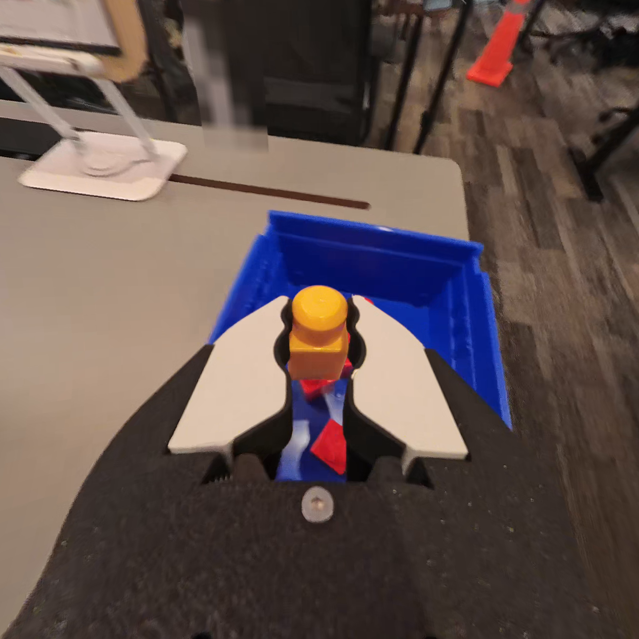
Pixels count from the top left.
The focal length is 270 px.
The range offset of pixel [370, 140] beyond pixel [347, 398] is 1.79 m.
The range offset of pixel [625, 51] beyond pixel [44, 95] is 0.76 m.
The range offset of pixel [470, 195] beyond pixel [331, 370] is 1.46 m.
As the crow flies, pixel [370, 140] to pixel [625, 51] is 3.00 m.
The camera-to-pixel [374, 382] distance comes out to 0.08 m.
